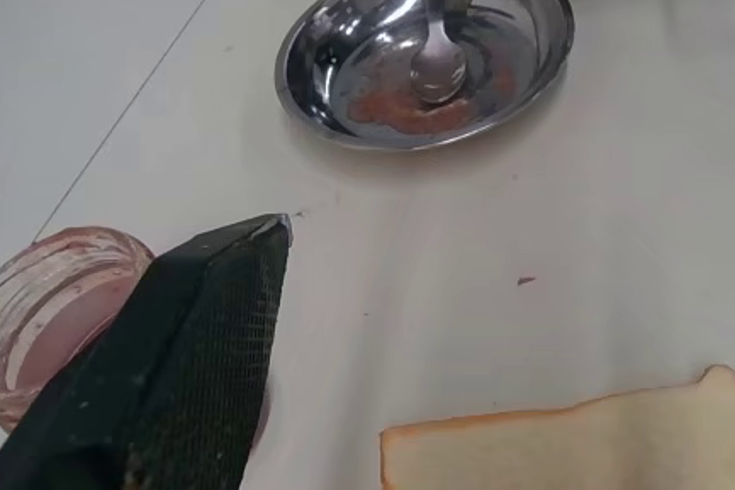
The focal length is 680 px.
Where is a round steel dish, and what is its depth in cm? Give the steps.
Position in the image: (347, 53)
Opposite edges: (280, 100), (568, 4)
Size in the image = sqrt((568 - 280)^2 + (100 - 4)^2) = 304 px
Actual size: about 13.8 cm
Depth = focal length * actual size / size in the image = 680 * 13.8 / 304 = 30.9 cm
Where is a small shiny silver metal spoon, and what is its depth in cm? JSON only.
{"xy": [440, 60], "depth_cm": 32.5}
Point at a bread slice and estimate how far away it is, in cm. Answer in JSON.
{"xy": [644, 484], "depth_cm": 19.3}
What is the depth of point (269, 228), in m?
0.097
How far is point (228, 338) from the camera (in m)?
0.077
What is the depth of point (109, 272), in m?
0.184
